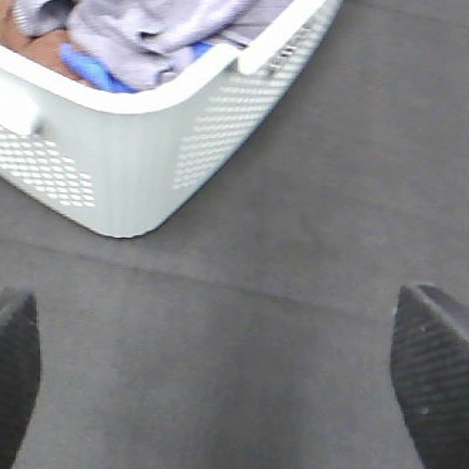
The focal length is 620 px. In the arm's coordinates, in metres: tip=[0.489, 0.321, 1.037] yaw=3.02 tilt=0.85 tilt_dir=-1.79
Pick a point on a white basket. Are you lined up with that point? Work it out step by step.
White basket: pixel (110, 160)
Where the gripper would land if it went straight down: (147, 442)
Offset right in the picture: about -0.033 m
Offset up in the picture: about 0.133 m
Picture right, in the arm's axes = (cos(yaw), sin(yaw)) = (cos(3.02), sin(3.02)) = (-0.993, 0.121)
Picture up, in the arm's axes = (-sin(yaw), cos(yaw)) = (-0.121, -0.993)
Move = offset right * picture right + offset up * picture up = -0.033 * (-0.993, 0.121) + 0.133 * (-0.121, -0.993) = (0.017, -0.136) m
Target = tip + move = (0.489, 0.321) + (0.017, -0.136) = (0.506, 0.185) m
Length of the move = sqrt(0.017^2 + (-0.136)^2) = 0.137 m
Lined up (within 0.02 m)? 0.137 >= 0.02, so no
